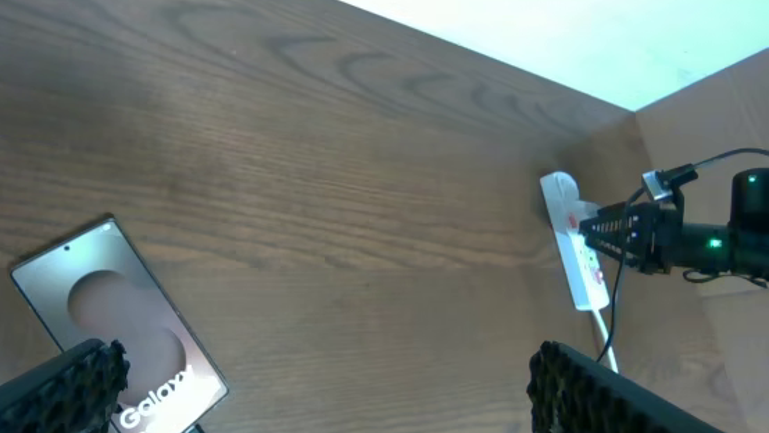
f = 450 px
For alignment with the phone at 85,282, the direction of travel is left.
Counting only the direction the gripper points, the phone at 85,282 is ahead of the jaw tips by 0.19 metres.
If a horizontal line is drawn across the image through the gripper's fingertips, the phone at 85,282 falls above it.
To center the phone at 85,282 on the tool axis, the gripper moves 0.17 metres left and 0.12 metres down.
